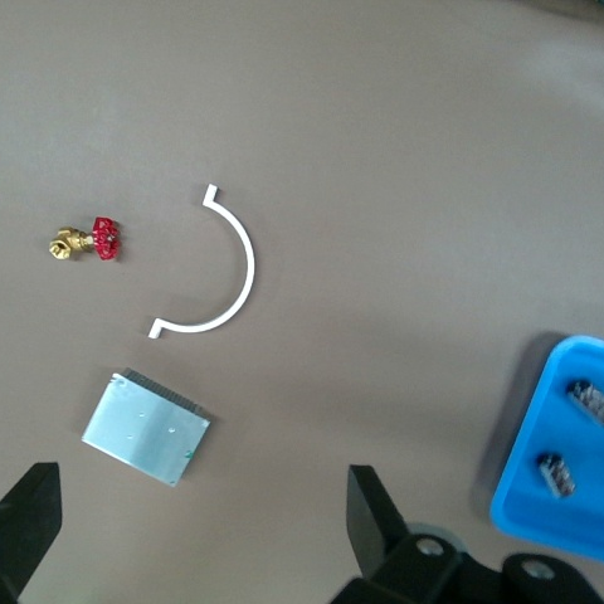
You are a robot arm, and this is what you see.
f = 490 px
Looking at the image, is the white curved bracket situated on the gripper's left or right?
(a) right
(b) left
(b) left
How far forward of the tool tip is the white curved bracket, along the tool axis?
(a) 25.8 cm
(b) 43.1 cm
(b) 43.1 cm
